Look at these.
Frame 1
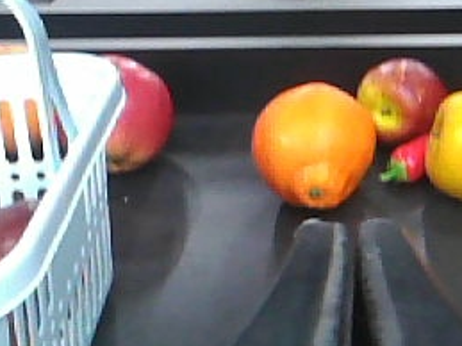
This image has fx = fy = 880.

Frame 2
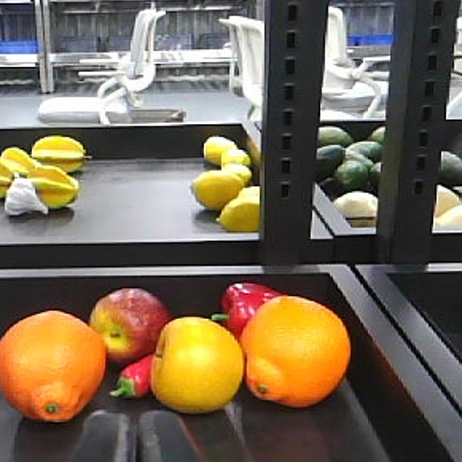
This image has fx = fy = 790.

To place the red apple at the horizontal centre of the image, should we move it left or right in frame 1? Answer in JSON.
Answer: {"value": "right"}
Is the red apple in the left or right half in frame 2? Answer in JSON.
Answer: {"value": "left"}
